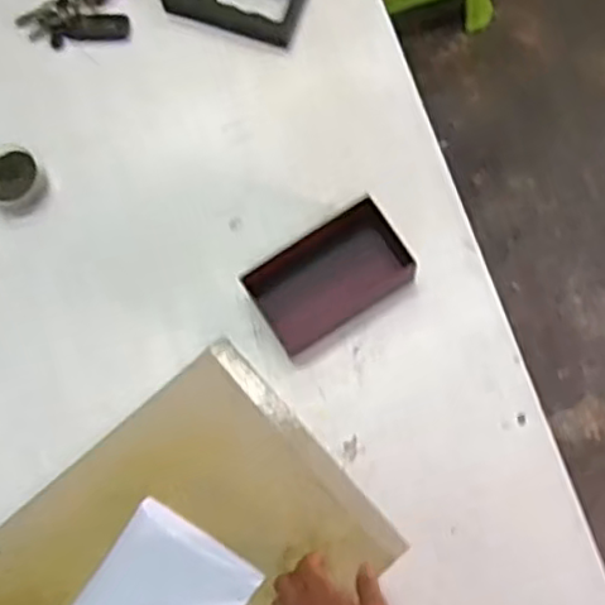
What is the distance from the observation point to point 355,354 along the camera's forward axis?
2.669 feet

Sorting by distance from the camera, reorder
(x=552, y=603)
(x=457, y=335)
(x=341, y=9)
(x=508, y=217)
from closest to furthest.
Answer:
(x=552, y=603), (x=457, y=335), (x=341, y=9), (x=508, y=217)

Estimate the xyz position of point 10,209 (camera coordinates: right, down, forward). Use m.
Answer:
(-0.310, -0.097, 0.891)

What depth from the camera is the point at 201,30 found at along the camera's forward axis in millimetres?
928

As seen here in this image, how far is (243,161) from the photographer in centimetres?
88.7

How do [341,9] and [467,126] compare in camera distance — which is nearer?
[341,9]

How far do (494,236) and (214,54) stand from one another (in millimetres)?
808

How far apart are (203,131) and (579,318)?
0.893 m

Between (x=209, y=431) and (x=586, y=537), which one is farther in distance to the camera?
(x=209, y=431)

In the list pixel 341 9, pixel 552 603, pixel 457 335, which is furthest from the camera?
pixel 341 9

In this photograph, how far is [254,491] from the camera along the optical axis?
0.793m

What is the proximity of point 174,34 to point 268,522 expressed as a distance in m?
0.546

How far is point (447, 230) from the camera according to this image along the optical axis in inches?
32.80

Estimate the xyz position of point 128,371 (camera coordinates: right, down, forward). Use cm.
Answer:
(-18.0, 7.4, 83.9)

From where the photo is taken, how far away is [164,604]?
763 mm

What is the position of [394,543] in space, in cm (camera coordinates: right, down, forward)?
(9.1, 23.8, 75.8)

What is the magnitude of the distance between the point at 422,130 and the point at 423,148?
21 millimetres

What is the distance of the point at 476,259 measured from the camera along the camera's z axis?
0.826 metres

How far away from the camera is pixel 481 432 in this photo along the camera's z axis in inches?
30.63

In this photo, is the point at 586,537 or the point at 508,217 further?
the point at 508,217

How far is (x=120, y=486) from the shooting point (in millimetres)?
808

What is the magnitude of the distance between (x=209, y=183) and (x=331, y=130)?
0.474 ft

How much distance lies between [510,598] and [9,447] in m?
0.526
